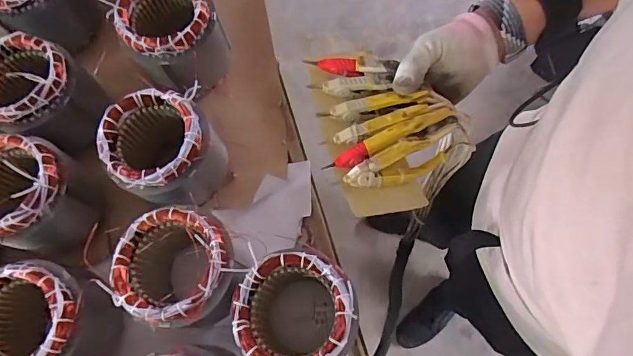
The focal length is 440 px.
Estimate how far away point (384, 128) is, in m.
0.396
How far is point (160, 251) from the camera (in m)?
0.537
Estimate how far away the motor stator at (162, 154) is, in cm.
66.5
